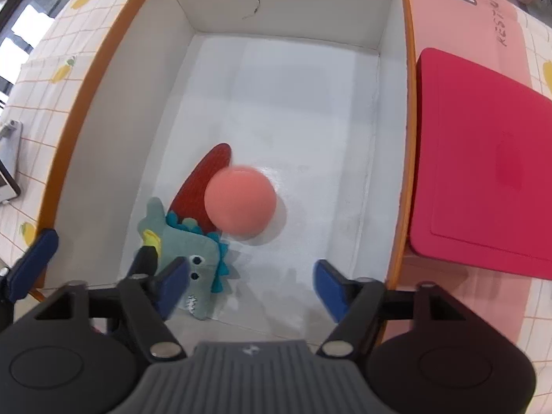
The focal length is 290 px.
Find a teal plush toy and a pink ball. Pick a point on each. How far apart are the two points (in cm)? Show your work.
Teal plush toy: at (173, 240), depth ~ 21.9 cm
Pink ball: at (227, 209), depth ~ 22.2 cm
Gap across the image ~ 4.8 cm
Depth gap = 22.2 - 21.9 = 0.3 cm
Distance = sqrt(gap across the image**2 + depth gap**2) = sqrt(4.8**2 + 0.3**2) = 4.8 cm
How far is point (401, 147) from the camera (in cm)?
15.1
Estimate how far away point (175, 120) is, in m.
0.288
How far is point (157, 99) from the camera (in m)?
0.271
